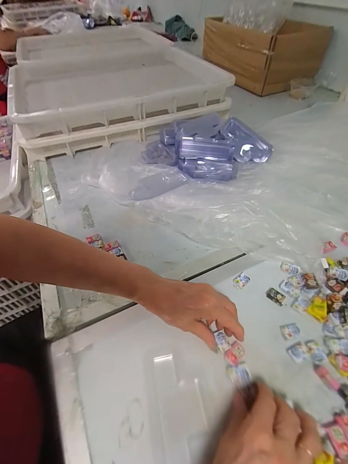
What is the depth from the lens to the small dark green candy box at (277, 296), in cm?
35.6
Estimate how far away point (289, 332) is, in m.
0.325
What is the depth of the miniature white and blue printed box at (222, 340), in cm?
31.8
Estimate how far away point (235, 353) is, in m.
0.307
